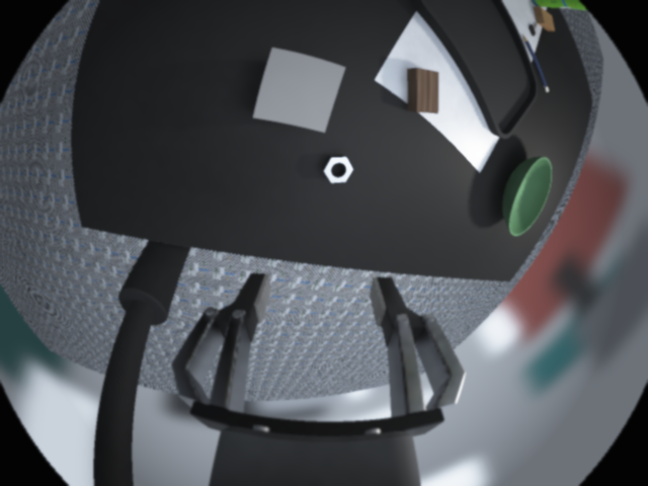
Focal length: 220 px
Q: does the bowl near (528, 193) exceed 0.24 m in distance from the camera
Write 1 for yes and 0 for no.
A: 1
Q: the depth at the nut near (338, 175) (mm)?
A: 218 mm.
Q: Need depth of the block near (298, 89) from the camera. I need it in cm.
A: 12.4 cm.
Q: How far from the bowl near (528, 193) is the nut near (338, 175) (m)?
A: 0.419 m.
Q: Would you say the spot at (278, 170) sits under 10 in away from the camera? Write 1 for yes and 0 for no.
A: 1
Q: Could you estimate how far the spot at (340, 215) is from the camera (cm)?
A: 25.5 cm.
